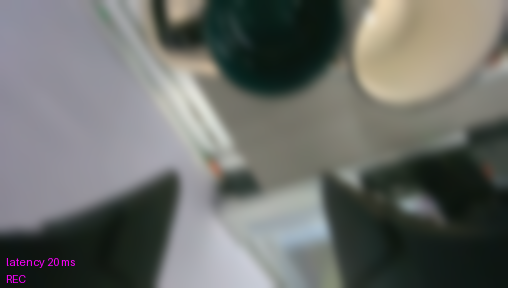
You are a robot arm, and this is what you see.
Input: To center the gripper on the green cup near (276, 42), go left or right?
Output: right
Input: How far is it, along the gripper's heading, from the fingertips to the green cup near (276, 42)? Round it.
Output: roughly 15 cm
